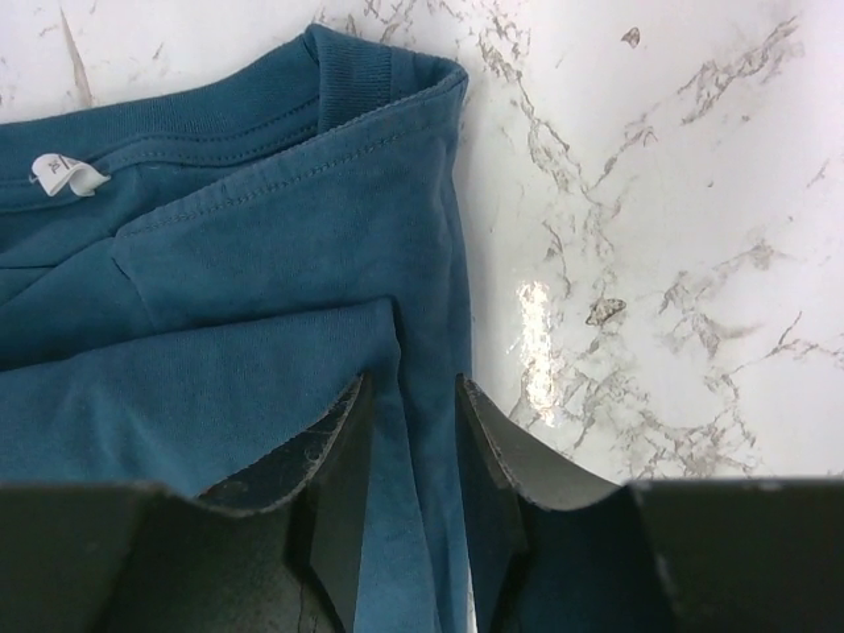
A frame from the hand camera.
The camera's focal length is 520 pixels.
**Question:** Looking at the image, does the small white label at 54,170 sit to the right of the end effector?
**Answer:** no

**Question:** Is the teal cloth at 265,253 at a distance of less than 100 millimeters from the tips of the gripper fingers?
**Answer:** yes

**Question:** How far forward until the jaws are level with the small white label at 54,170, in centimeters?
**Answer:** 4.5 centimeters more.

